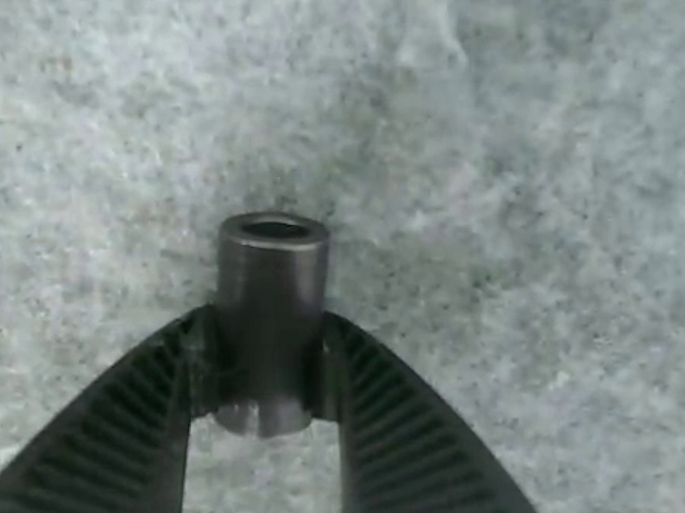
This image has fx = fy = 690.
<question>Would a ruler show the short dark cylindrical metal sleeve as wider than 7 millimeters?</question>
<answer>Yes.</answer>
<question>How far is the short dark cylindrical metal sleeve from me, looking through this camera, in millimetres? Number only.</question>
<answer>111</answer>
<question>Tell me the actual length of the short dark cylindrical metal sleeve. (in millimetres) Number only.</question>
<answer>38</answer>
